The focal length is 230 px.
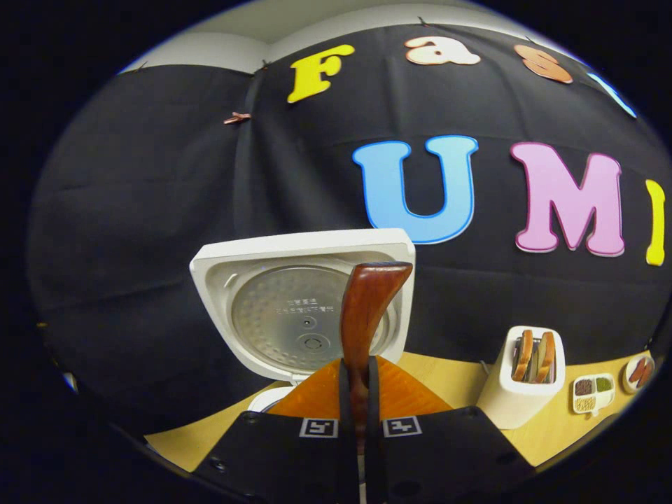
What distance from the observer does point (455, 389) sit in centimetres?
36.6

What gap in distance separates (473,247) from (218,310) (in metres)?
0.519

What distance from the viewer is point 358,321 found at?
0.333 ft

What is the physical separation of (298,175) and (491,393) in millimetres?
815

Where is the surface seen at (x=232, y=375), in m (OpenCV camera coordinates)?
(-0.461, 0.589, 0.750)

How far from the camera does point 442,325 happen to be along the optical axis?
533 millimetres

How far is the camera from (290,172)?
70.8 cm

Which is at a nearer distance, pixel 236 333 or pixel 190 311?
pixel 236 333

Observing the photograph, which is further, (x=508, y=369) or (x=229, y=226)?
(x=229, y=226)

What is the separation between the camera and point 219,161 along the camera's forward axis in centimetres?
84.4

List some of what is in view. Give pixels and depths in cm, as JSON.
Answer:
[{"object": "wooden spoon", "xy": [365, 308], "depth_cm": 10.0}]

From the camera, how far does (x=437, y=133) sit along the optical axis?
0.449 meters

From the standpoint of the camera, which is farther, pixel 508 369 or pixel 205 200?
pixel 205 200

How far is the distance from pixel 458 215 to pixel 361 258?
14.98 inches

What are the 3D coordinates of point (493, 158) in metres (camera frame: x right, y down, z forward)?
(0.362, -0.256, 0.390)

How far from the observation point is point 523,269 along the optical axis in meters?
0.393

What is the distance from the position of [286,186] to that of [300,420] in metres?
0.750

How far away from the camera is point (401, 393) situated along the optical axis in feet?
0.266
